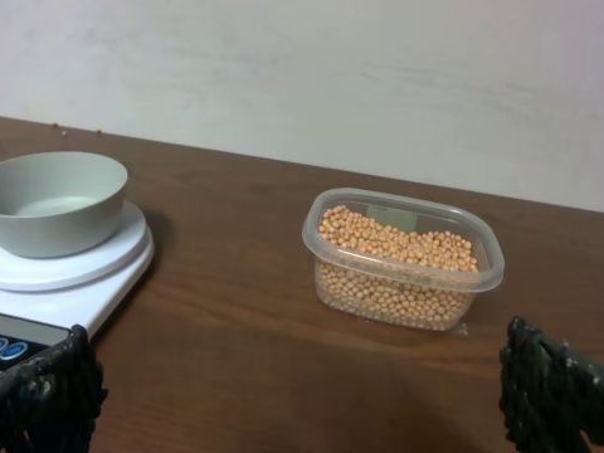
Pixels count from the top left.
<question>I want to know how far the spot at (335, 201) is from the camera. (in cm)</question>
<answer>Approximately 38.3 cm.</answer>
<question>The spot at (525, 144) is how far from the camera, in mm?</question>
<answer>Roughly 562 mm.</answer>
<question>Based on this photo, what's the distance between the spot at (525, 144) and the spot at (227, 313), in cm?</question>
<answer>They're about 46.9 cm apart.</answer>
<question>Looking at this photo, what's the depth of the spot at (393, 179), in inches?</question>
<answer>Its depth is about 24.0 in.</answer>
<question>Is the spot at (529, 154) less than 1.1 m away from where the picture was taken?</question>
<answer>Yes</answer>
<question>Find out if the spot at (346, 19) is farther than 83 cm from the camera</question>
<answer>No</answer>
